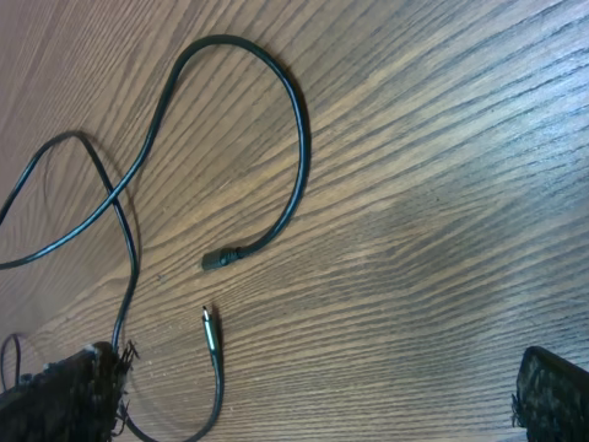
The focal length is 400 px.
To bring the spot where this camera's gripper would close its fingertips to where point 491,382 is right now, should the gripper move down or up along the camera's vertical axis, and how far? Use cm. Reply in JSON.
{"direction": "down", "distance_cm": 3.4}

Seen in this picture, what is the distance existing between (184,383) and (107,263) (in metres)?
0.13

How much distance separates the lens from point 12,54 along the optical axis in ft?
1.36

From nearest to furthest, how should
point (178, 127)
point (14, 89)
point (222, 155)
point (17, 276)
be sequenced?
point (222, 155)
point (178, 127)
point (14, 89)
point (17, 276)

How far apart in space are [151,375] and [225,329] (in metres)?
0.12

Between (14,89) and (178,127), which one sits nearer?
(178,127)

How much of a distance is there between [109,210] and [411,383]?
27.6 centimetres

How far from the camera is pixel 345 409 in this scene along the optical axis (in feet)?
0.71

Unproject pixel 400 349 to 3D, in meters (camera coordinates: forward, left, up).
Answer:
(0.189, -0.051, -0.062)

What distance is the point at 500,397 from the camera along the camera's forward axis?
16.1cm

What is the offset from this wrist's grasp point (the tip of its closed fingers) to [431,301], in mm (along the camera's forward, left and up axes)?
(80, -54, -2)

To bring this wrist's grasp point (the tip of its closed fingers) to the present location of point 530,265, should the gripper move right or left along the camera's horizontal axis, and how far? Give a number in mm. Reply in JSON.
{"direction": "right", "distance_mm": 83}

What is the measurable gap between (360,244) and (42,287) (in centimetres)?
42.5

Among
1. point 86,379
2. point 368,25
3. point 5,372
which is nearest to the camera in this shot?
point 86,379

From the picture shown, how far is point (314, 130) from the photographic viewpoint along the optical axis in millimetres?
199

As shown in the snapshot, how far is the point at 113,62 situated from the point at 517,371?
32.2cm

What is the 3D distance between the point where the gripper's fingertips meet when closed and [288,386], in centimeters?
16.2

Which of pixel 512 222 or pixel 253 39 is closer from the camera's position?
pixel 512 222

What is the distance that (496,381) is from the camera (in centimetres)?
16.1

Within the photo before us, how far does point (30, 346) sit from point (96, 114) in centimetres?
36.5

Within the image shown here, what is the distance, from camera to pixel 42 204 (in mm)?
431

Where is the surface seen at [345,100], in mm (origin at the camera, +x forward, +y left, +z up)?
(185, -24, 57)

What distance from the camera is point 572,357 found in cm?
14.1

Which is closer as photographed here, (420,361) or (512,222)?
(512,222)

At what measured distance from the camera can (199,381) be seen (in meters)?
0.30

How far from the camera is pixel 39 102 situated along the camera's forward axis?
394 mm

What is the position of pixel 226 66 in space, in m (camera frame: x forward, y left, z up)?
(0.230, 0.038, 0.088)
